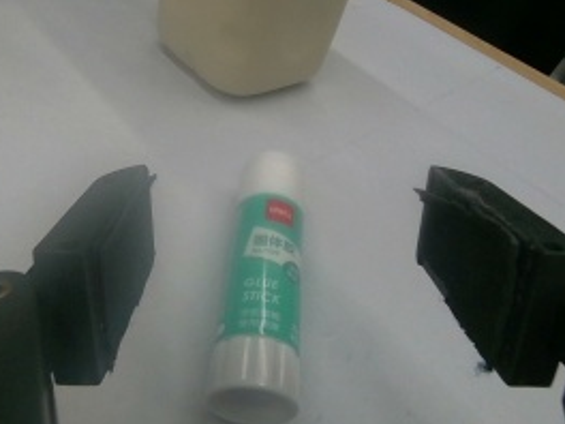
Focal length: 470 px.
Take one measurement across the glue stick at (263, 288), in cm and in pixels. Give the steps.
Actual span ≈ 2.1 cm
Endpoints: (228, 288), (298, 289)
Span in pixels = √((298 - 228)² + (289 - 288)²) = 70 px
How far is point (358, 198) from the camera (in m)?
0.217
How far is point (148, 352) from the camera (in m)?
0.141
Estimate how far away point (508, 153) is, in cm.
28.3
